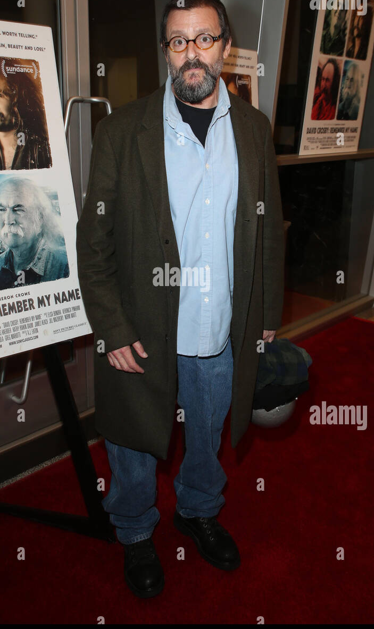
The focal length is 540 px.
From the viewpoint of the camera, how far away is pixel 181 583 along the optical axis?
180 centimetres

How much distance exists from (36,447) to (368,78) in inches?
128

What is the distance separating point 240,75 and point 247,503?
1.98 m

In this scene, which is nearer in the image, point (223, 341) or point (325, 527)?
point (223, 341)

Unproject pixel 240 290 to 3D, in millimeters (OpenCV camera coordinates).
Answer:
(158, -73, 1607)

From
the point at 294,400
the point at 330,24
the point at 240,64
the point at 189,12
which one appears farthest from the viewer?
the point at 330,24

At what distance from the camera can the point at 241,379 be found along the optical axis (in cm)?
169

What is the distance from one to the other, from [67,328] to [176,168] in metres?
0.58

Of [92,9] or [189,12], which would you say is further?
[92,9]

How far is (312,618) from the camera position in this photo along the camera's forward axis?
66.5 inches

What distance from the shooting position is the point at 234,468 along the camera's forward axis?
7.87 feet

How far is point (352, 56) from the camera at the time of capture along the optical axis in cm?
340

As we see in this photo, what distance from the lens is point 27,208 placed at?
4.96ft

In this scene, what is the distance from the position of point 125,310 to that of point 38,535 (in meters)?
0.97

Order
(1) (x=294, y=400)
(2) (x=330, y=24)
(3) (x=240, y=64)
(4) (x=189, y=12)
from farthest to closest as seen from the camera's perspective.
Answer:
(2) (x=330, y=24) > (3) (x=240, y=64) > (1) (x=294, y=400) > (4) (x=189, y=12)

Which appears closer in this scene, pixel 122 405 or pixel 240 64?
pixel 122 405

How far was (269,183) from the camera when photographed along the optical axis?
5.56 ft

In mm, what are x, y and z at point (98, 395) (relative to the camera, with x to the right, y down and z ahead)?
(-276, 252, 1703)

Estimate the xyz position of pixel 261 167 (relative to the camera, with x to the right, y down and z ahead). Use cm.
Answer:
(22, -44, 162)

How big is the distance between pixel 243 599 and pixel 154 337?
0.89 m

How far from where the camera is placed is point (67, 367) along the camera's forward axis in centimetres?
251

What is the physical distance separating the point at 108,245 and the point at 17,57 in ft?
1.87

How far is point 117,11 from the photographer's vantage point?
233 cm
